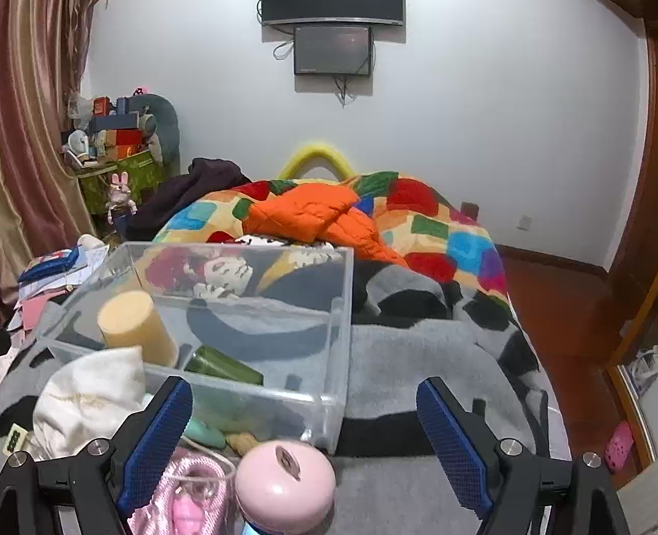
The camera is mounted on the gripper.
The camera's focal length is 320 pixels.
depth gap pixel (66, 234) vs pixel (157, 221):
20 inches
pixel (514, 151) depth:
60 inches
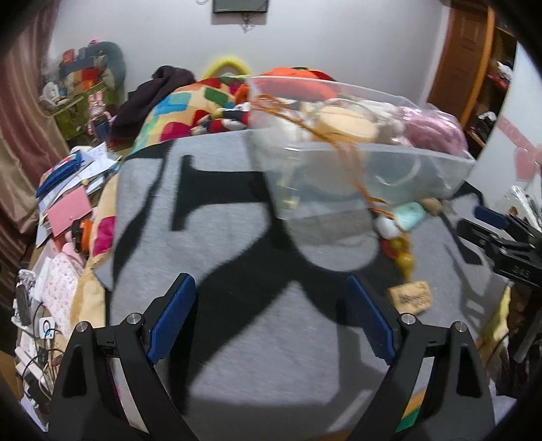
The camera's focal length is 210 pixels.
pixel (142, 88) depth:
23 inches
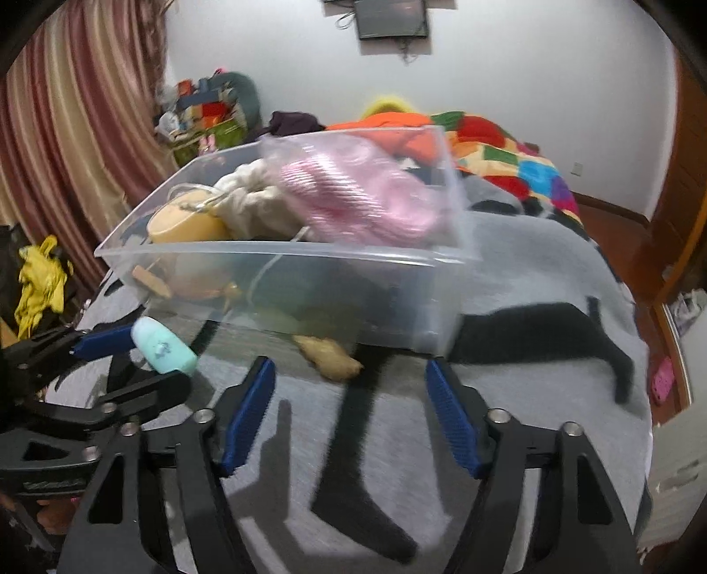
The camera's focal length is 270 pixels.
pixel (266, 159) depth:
4 inches
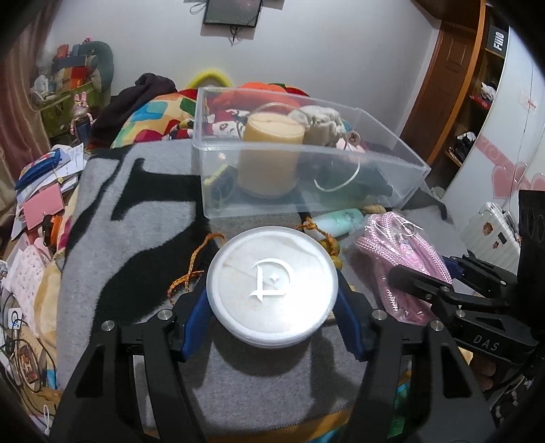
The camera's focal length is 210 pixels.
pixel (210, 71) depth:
51 inches
